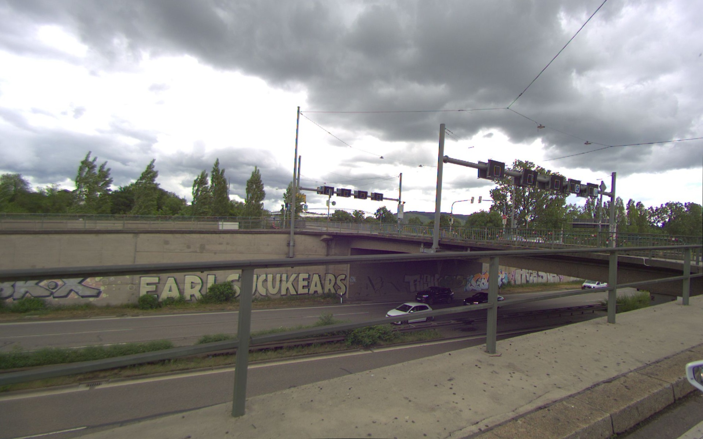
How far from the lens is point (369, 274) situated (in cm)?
3958

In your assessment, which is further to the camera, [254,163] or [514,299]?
[254,163]

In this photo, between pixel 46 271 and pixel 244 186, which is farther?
pixel 244 186

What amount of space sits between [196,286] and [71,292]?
8575 mm

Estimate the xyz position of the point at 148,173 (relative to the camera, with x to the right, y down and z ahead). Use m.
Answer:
(-21.98, -5.05, 38.59)

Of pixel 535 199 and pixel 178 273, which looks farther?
pixel 535 199

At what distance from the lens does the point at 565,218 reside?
79304 millimetres

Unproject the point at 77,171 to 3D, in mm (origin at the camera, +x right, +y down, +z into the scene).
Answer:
(-27159, -4820, 35413)

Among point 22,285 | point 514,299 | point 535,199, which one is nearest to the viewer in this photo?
point 22,285

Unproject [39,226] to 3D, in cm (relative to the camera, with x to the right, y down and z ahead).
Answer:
(-2253, 29, 2584)

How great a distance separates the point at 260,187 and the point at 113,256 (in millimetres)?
19365

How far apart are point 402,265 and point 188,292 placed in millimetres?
22976

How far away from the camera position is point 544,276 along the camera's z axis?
60048mm

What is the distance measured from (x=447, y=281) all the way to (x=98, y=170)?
44.1m

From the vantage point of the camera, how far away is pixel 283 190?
1903 inches

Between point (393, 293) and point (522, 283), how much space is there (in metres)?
24.6

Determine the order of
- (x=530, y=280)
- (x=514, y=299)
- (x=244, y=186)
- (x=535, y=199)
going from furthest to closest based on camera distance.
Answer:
(x=535, y=199) > (x=530, y=280) > (x=244, y=186) > (x=514, y=299)

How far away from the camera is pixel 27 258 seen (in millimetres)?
25550

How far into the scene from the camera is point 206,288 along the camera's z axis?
31.5 metres

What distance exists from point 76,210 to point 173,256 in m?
13.5

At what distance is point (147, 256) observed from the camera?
29.3m

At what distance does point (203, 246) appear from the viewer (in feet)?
103

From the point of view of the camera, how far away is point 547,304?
38.5 meters
